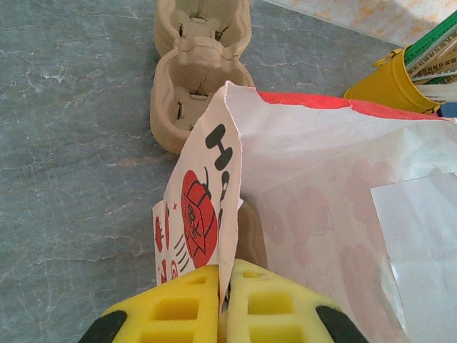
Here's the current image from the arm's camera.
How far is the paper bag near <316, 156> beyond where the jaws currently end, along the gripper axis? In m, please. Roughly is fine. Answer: 0.10 m.
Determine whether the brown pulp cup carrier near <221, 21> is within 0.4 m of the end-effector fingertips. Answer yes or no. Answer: Yes.
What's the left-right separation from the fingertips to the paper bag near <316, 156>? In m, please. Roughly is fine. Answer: 0.06 m right.
